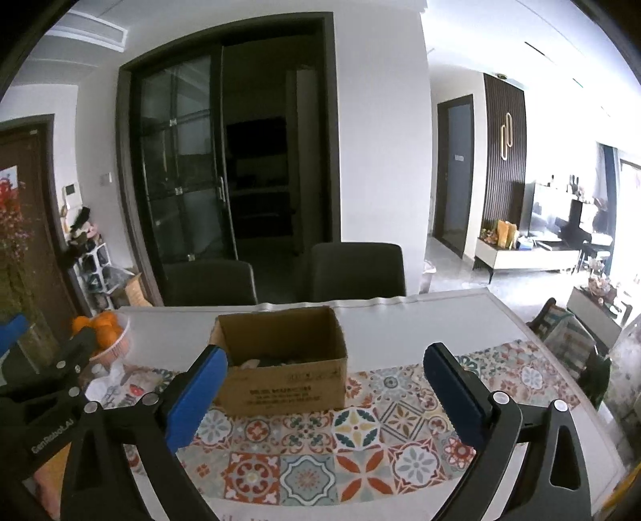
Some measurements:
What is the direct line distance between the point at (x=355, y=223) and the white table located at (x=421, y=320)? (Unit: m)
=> About 0.966 metres.
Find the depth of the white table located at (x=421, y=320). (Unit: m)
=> About 0.672 metres.
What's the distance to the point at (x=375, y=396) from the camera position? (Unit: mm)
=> About 455 millimetres.
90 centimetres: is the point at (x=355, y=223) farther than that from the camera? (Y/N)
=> Y.
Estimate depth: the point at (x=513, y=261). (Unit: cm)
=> About 211.6 centimetres.
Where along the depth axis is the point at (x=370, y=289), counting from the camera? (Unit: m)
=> About 0.929 metres.
